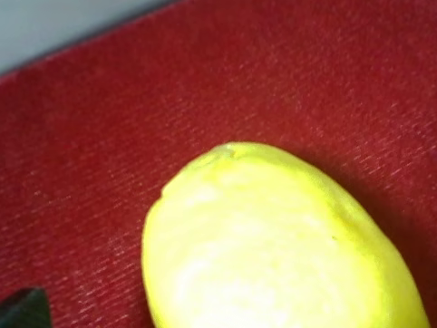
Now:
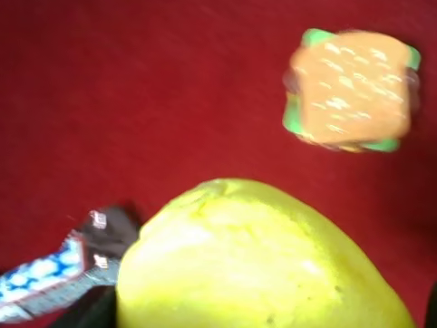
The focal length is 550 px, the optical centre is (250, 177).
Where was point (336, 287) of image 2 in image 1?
moved
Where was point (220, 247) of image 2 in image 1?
moved
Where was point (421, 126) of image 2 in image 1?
out of view
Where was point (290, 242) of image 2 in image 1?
moved
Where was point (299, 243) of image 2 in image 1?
moved
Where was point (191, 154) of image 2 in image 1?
out of view
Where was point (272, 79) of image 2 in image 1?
out of view
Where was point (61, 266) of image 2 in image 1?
out of view
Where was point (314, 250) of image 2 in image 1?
moved
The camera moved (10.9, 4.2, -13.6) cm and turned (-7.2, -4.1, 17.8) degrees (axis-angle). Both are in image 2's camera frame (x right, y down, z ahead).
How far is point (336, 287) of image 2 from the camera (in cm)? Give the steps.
In image 1: it moved, so can't triangulate
Depth ≈ 9.2 cm
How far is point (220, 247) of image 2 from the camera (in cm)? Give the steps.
In image 1: it moved, so can't triangulate
Depth ≈ 9.7 cm
